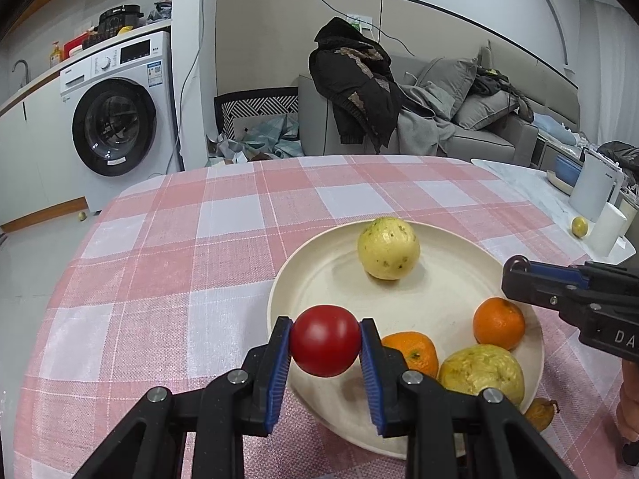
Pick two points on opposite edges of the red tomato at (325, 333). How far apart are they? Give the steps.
Actual size ≈ 3.1 cm
Endpoints: (325, 304), (325, 377)
Apparent size = 377 − 304 = 73 px
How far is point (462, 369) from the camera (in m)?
0.115
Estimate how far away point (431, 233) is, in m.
0.235
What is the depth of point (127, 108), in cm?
92.9
